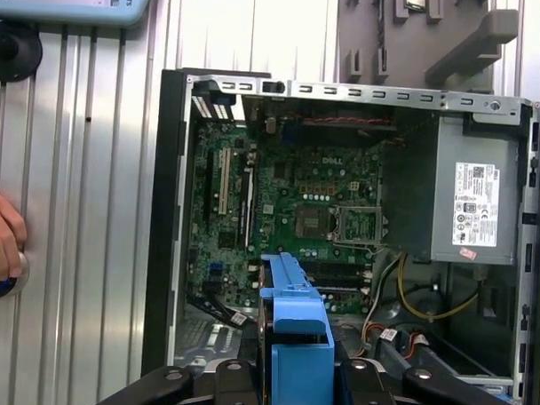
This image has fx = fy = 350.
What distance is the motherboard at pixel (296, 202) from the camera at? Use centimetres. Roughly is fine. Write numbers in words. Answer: forty-seven centimetres
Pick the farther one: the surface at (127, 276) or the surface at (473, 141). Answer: the surface at (127, 276)
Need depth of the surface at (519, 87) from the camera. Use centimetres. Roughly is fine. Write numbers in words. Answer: fifty centimetres
